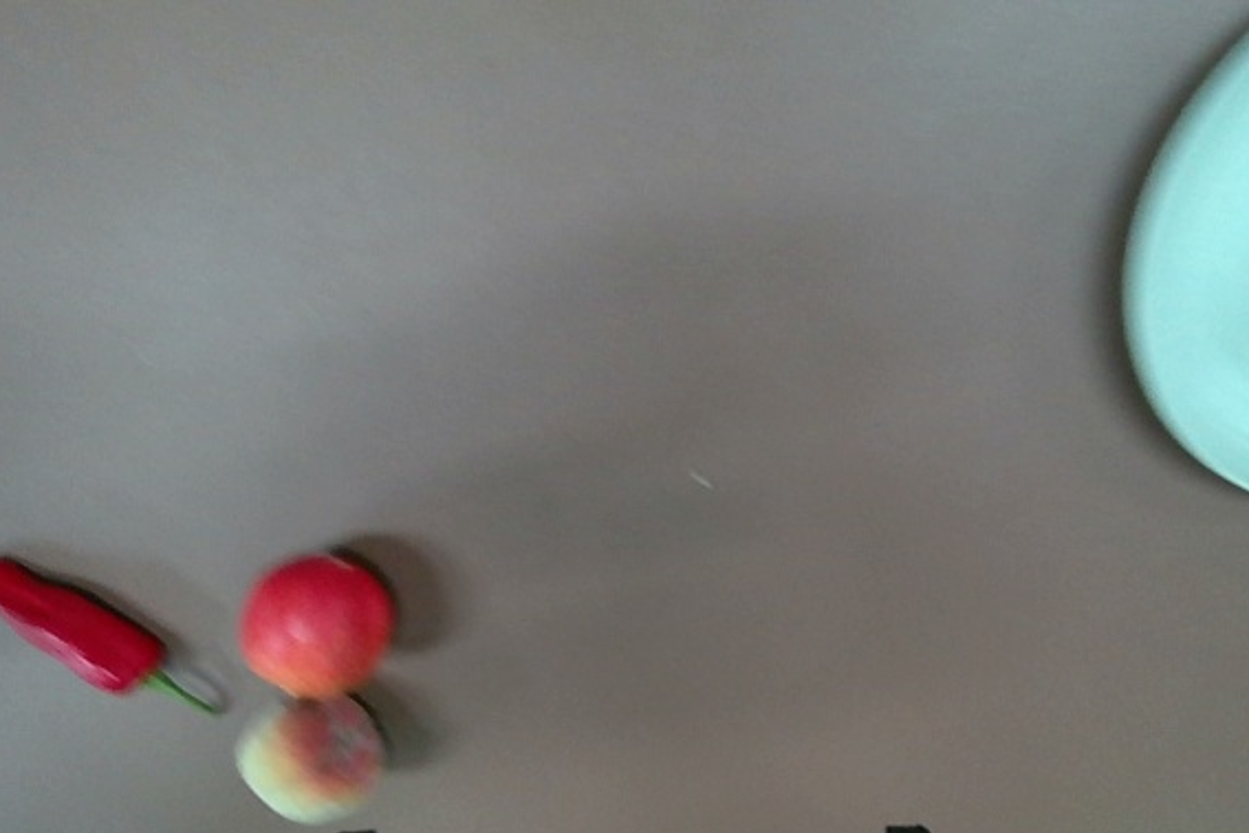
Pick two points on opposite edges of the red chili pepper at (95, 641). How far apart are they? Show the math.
Real size ~ 4.6 cm
Edge pixels: (76, 673), (114, 610)
Size in the image = sqrt((114 - 76)**2 + (673 - 610)**2) = 74 px
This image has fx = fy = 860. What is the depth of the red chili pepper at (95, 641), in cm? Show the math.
Depth = focal length * real size / size in the image = 860 * 4.6 / 74 = 53.5 cm
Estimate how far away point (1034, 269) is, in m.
0.37
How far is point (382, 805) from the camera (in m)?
0.60
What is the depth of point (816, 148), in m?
0.37
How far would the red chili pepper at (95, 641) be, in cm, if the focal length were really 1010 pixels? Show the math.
Depth = focal length * real size / size in the image = 1010 * 4.6 / 74 = 62.8 cm
